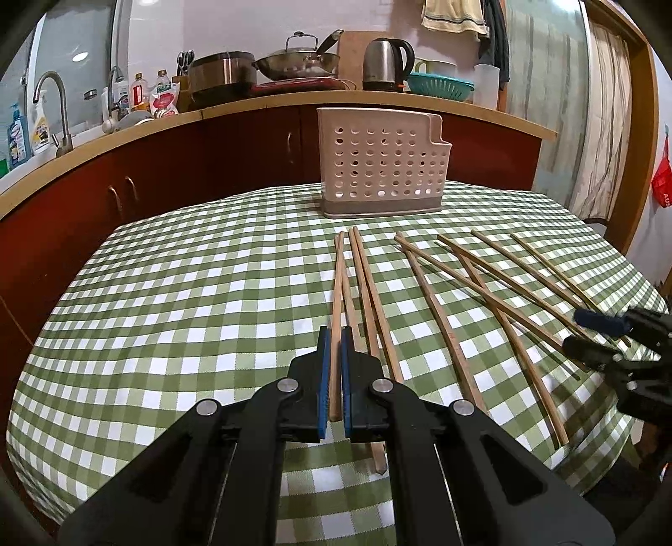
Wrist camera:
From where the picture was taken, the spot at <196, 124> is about 25.9 in away.
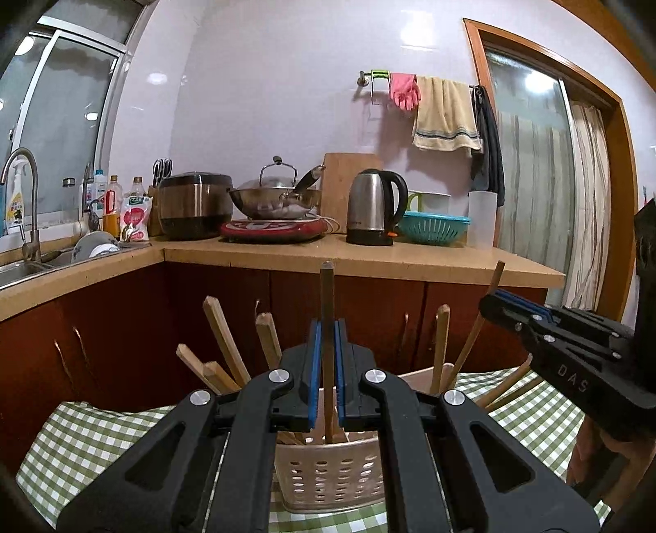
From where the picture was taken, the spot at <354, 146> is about 40.0 in away.
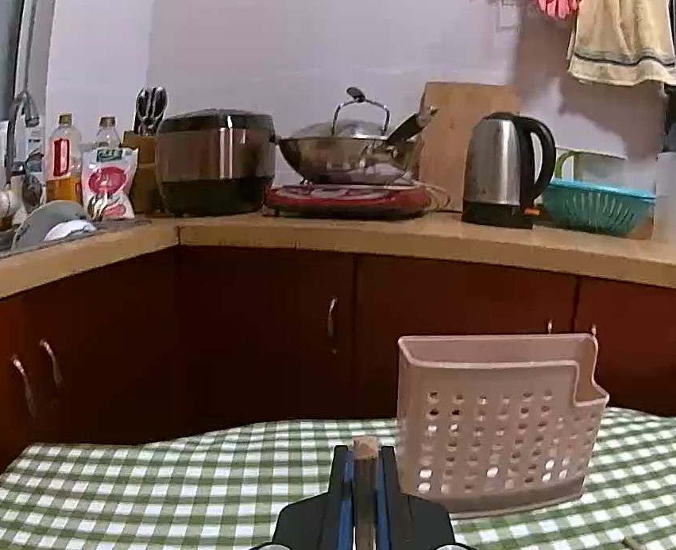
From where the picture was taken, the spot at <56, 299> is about 24.6 in away.
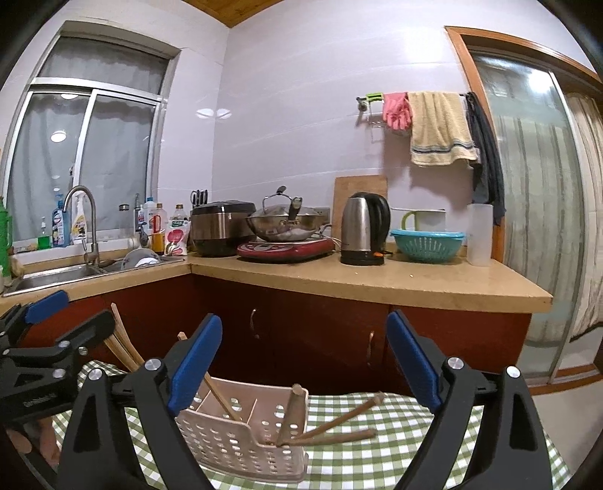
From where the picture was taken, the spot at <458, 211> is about 32.3 in away.
